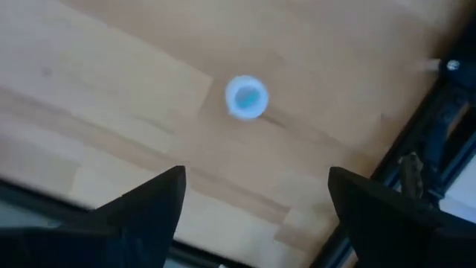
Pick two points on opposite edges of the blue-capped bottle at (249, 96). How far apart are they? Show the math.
Actual span ≈ 3.3 cm
Endpoints: (225, 100), (269, 94)
Span in pixels = √((269 − 225)² + (100 − 94)²) = 44 px
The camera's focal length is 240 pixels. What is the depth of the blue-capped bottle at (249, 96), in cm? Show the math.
Depth = focal length × actual span / span in pixels = 240 × 3.3 / 44 = 18.0 cm
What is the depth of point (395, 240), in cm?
6.9
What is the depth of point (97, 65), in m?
0.225
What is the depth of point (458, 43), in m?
0.225
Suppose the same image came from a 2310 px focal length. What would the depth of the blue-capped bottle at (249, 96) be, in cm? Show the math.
Depth = focal length × actual span / span in pixels = 2310 × 3.3 / 44 = 173.2 cm
